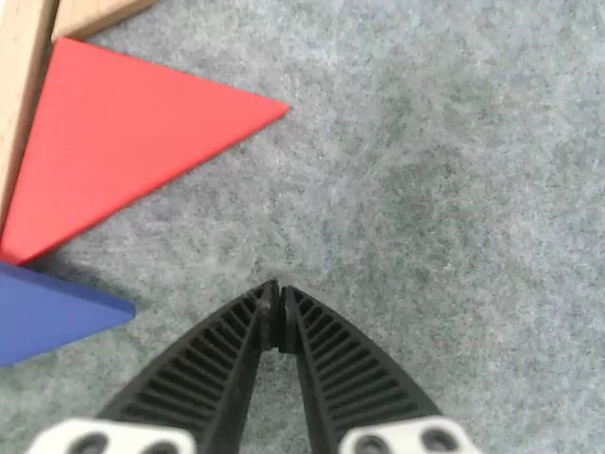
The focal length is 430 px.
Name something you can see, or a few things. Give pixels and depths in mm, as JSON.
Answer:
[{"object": "red triangle", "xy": [118, 152], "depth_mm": 134}]

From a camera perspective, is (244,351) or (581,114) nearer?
(244,351)

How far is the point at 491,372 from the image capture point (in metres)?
0.165

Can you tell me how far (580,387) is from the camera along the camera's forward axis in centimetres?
17.4

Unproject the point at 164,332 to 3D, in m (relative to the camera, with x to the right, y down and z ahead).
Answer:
(-0.043, 0.035, 0.138)

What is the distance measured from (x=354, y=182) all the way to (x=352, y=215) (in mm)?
12

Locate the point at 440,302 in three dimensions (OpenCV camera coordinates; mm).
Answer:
(54, 30, 163)

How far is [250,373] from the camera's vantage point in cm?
10.6

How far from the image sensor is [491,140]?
176 millimetres

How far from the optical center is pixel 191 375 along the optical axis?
0.093 metres

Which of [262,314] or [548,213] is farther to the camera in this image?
[548,213]

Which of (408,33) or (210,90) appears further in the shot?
(408,33)

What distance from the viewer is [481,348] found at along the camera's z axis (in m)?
0.165

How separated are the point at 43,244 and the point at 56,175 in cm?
2.1

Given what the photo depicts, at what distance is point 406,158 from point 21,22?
0.137m

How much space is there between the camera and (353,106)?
16.2 centimetres

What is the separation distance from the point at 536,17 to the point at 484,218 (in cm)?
9.5

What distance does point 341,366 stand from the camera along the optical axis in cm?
9.4
